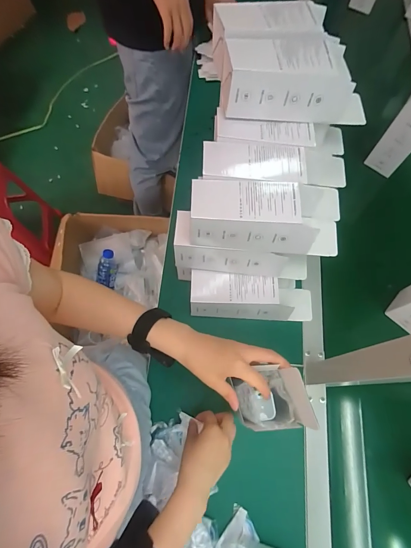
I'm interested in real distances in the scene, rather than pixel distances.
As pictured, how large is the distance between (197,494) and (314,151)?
0.56 m

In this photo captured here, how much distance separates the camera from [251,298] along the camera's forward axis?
1.710 feet

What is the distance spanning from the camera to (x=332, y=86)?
455mm

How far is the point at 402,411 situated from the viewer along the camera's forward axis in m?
0.72

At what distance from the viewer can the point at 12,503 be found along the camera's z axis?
163 millimetres

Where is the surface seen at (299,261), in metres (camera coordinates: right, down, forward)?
(0.164, -0.018, 0.497)

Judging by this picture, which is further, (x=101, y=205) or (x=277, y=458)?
(x=101, y=205)

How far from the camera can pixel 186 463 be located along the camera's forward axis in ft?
1.22

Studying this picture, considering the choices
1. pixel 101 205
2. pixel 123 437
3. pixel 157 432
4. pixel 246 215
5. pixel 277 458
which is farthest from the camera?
pixel 101 205

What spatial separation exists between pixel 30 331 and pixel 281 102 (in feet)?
1.53

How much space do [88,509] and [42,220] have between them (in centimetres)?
155.0

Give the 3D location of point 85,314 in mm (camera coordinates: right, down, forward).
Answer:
(-154, 55, 382)

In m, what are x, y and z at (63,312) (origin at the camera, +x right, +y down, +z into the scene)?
(-0.178, 0.051, 0.372)

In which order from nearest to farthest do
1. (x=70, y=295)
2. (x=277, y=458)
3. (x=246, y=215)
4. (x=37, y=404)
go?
(x=37, y=404), (x=70, y=295), (x=246, y=215), (x=277, y=458)

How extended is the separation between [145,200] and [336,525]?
1264mm

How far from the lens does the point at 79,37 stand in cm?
198.0

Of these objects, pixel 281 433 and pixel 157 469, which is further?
pixel 281 433

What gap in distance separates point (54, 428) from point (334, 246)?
460mm

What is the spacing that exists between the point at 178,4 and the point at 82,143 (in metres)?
1.21

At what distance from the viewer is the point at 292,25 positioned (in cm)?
47.6

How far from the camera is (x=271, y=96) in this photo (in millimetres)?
460

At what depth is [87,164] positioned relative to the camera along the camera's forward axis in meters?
1.71
